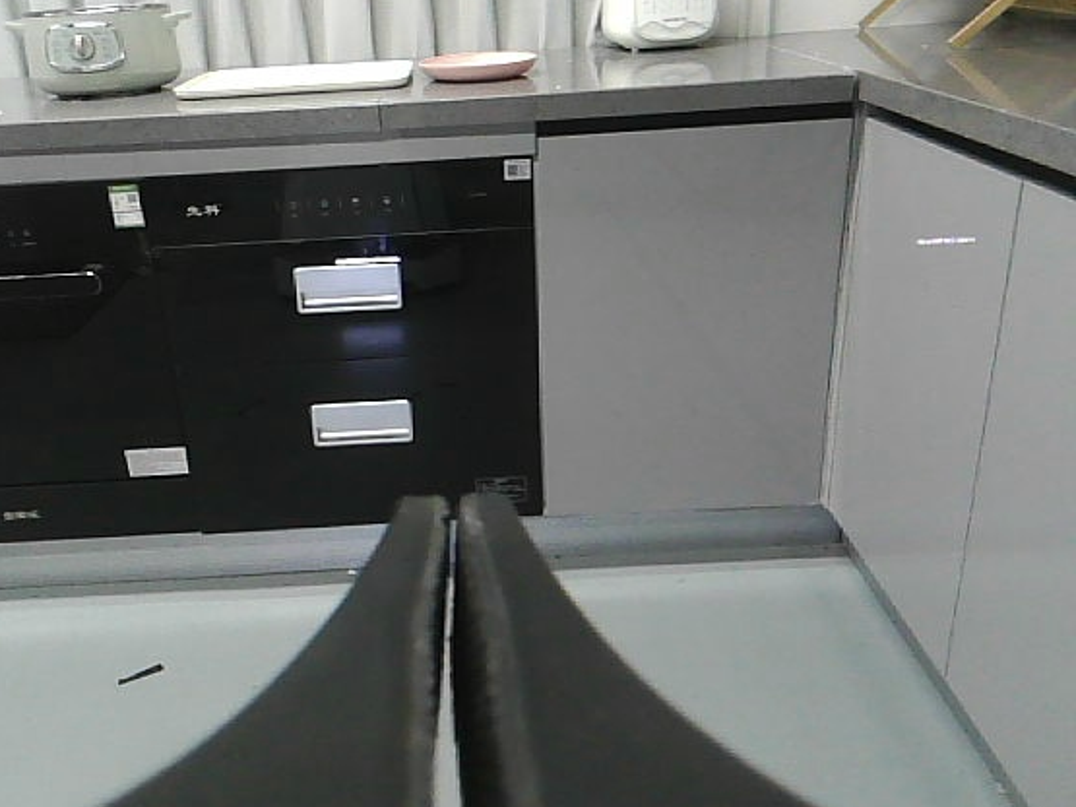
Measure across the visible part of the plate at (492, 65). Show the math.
Actual size ≈ 17.9 cm
Edges: (421, 65), (532, 65)
Apparent size = 532 - 421 = 111 px
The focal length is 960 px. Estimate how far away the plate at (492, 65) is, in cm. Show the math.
Depth = focal length · actual size / apparent size = 960 · 17.9 / 111 = 154.8 cm
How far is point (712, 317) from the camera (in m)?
1.526
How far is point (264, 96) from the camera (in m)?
1.528
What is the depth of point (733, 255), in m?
1.485
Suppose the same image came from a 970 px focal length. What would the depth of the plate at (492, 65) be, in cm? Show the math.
Depth = focal length · actual size / apparent size = 970 · 17.9 / 111 = 156.4 cm
